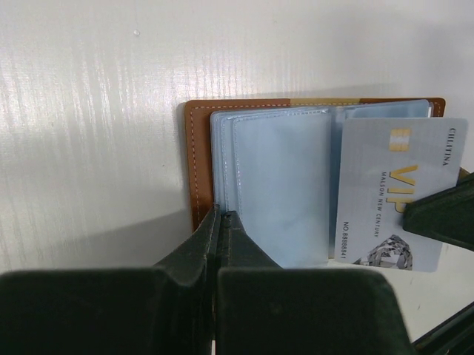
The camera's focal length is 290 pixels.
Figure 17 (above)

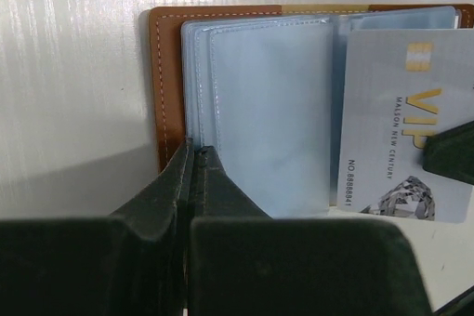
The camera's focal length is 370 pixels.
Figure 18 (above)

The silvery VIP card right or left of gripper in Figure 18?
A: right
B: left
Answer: A
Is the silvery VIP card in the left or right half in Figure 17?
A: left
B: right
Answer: B
